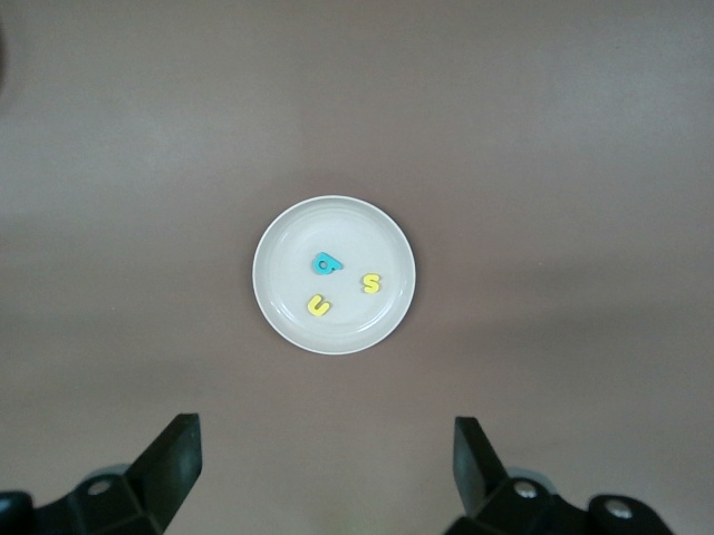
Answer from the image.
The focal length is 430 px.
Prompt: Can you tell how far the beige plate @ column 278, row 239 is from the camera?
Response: 20.9 inches.

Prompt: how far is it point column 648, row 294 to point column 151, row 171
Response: 25.5 inches.

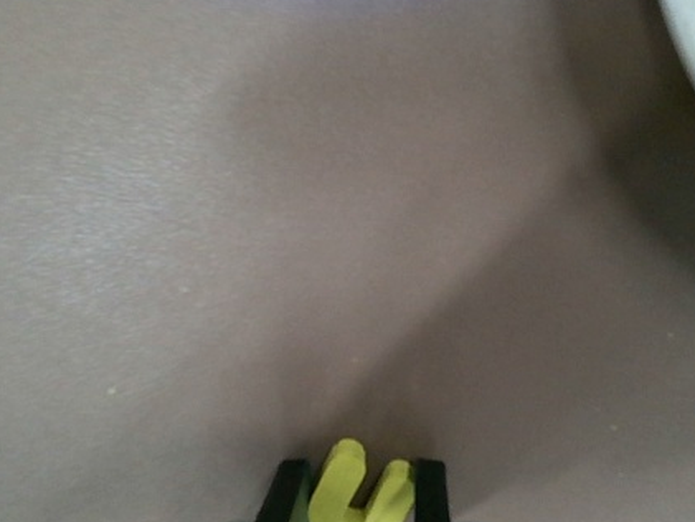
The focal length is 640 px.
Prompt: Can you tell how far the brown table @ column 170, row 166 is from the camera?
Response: 5.8 inches.

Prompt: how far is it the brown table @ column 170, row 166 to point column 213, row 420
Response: 2.4 inches.

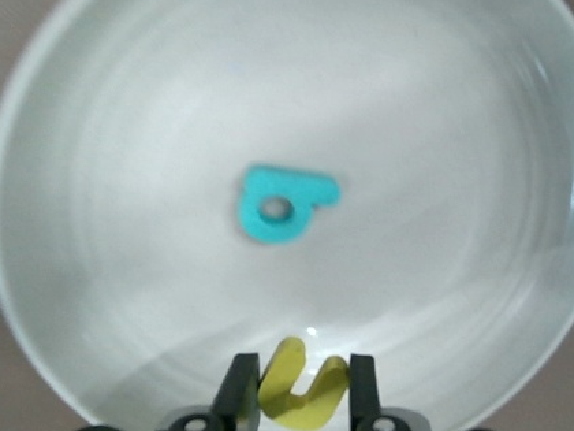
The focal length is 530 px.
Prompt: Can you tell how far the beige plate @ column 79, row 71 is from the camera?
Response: 5.9 inches.

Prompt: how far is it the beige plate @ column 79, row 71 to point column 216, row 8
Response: 1.6 inches.

